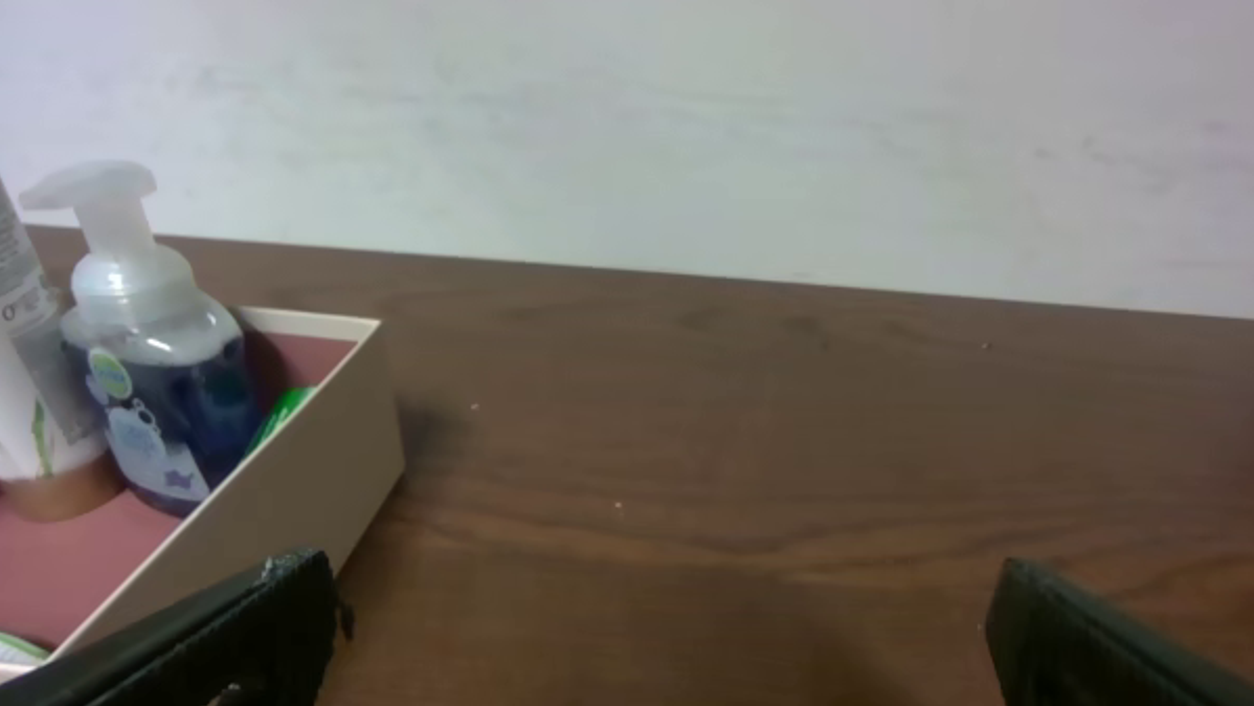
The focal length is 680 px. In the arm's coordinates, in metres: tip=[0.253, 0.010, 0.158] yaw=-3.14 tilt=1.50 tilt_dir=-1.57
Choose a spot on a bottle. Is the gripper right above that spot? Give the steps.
Bottle: pixel (153, 363)
Where the gripper would land: below the image
Gap right in the image: about -0.204 m
Gap up in the image: about 0.171 m
Image right, in the arm's axes = (cos(yaw), sin(yaw)) = (cos(-3.14), sin(-3.14)) = (-1.000, -0.002)
Image up, in the arm's axes = (-sin(yaw), cos(yaw)) = (0.002, -1.000)
Move = gap right * image right + gap up * image up = -0.204 * (-1.000, -0.002) + 0.171 * (0.002, -1.000) = (0.204, -0.171) m
Goal = tip + move = (0.253, 0.010) + (0.204, -0.171) = (0.457, -0.161) m
Distance to move = sqrt(0.204^2 + (-0.171)^2) = 0.266 m
Lined up (within 0.02 m)? 0.266 >= 0.02, so no
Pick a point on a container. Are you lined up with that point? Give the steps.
Container: pixel (304, 476)
Where the gripper would land: below the image
Gap right in the image: about -0.138 m
Gap up in the image: about 0.144 m
Image right, in the arm's axes = (cos(yaw), sin(yaw)) = (cos(-3.14), sin(-3.14)) = (-1.000, -0.002)
Image up, in the arm's axes = (-sin(yaw), cos(yaw)) = (0.002, -1.000)
Move = gap right * image right + gap up * image up = -0.138 * (-1.000, -0.002) + 0.144 * (0.002, -1.000) = (0.138, -0.144) m
Goal = tip + move = (0.253, 0.010) + (0.138, -0.144) = (0.391, -0.134) m
Distance to move = sqrt(0.138^2 + (-0.144)^2) = 0.199 m
Lined up (within 0.02 m)? 0.199 >= 0.02, so no
